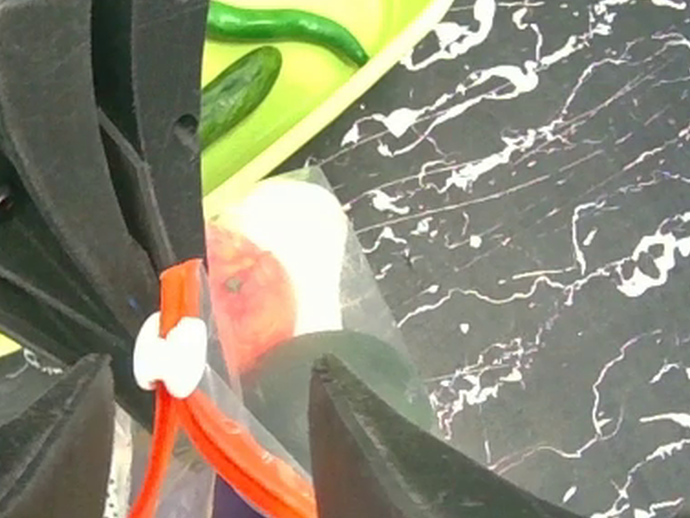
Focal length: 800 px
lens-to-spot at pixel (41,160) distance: 15 centimetres
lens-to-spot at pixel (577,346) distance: 46 centimetres
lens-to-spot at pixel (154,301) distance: 18 centimetres
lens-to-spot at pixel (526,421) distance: 45 centimetres
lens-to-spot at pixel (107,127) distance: 16 centimetres
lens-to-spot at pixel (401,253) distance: 45 centimetres
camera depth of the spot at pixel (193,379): 17 centimetres
